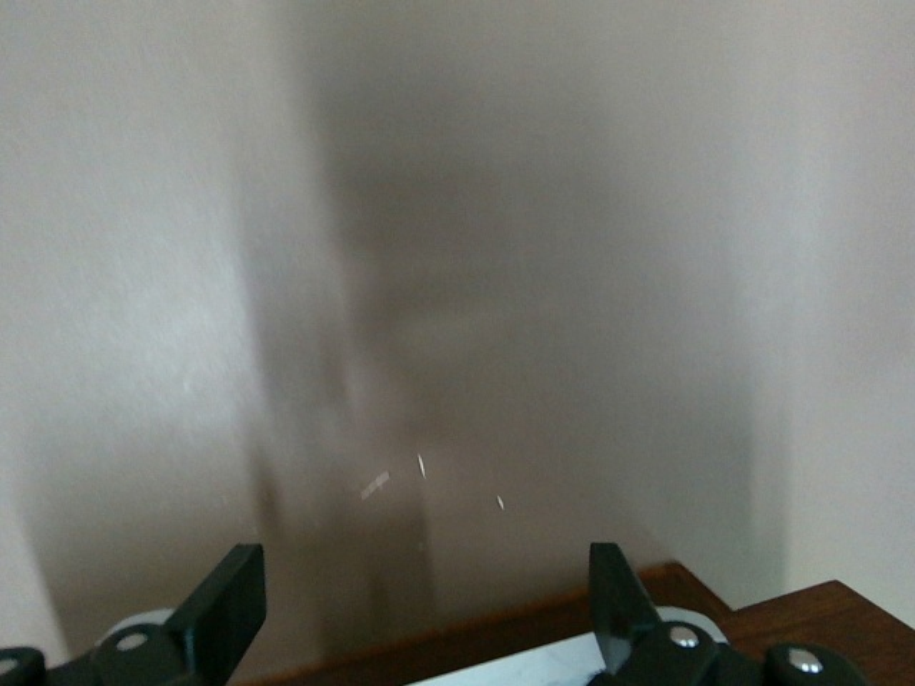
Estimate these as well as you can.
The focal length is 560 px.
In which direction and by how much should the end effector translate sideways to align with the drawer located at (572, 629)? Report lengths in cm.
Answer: right: 6.6
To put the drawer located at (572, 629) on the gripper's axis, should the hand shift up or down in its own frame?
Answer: down
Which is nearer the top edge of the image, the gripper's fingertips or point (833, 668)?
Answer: the gripper's fingertips
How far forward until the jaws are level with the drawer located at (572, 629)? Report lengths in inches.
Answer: 4.1
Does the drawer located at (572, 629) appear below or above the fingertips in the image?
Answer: below
